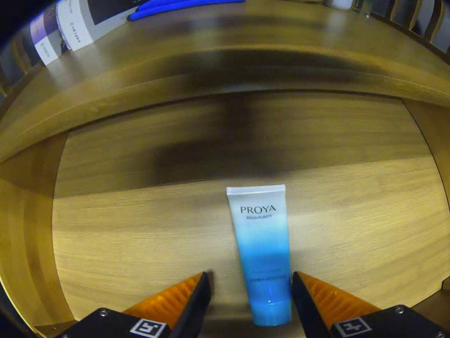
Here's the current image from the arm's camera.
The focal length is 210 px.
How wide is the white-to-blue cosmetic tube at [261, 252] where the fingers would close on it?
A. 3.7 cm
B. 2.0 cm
A
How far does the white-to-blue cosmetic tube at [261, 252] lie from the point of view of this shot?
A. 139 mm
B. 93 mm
A
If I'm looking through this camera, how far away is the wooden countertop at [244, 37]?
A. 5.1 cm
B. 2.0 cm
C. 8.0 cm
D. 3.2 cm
C
